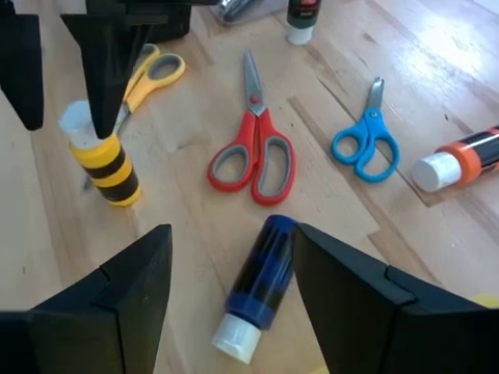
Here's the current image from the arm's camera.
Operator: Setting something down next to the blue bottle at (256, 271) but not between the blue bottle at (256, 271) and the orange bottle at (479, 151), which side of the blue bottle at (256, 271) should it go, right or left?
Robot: Left
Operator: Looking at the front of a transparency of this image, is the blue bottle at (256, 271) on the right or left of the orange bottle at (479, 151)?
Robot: Left
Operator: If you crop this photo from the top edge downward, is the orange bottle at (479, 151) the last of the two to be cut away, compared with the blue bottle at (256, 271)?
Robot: No
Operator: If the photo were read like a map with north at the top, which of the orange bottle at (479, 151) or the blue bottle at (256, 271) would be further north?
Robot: The orange bottle
